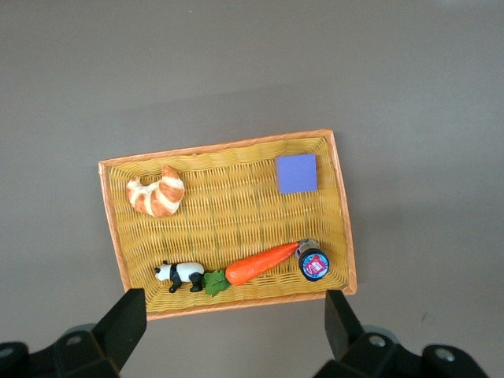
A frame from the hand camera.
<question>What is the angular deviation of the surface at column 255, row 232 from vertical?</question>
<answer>88 deg</answer>
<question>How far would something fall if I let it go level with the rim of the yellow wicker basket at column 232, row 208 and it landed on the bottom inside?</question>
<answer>63 mm</answer>
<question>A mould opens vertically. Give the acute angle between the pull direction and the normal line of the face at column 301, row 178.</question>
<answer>1 deg</answer>
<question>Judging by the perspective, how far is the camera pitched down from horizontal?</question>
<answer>86 deg</answer>
